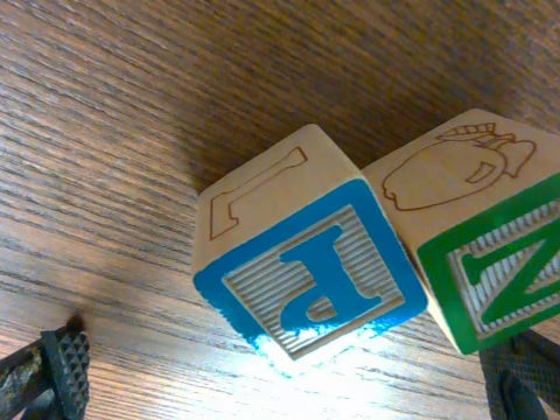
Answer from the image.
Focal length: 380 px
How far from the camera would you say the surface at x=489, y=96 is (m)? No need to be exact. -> 0.08
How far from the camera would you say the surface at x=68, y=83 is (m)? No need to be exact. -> 0.07
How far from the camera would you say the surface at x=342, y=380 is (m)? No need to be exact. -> 0.12
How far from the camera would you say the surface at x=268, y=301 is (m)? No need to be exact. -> 0.06
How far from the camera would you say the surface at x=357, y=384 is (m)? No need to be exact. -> 0.12
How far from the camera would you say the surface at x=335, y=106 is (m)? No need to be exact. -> 0.08
